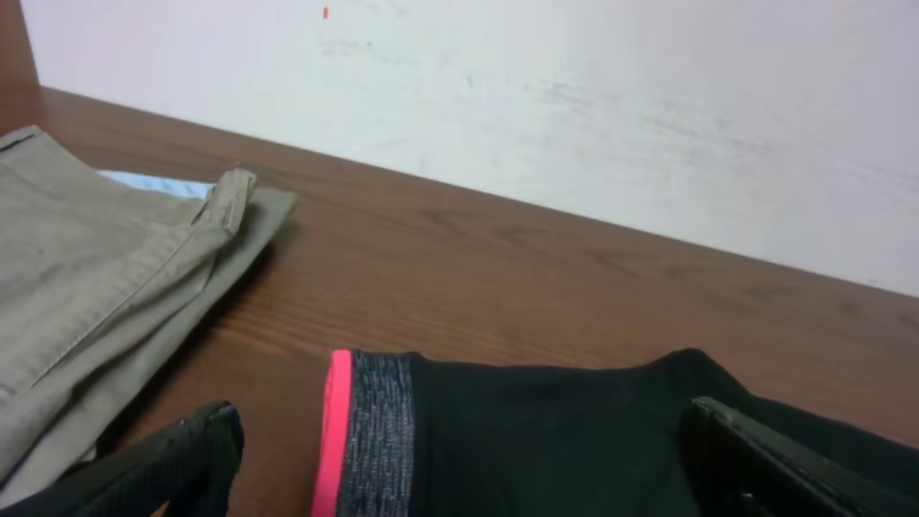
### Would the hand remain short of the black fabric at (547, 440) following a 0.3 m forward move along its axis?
No.

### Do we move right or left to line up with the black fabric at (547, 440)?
Right.

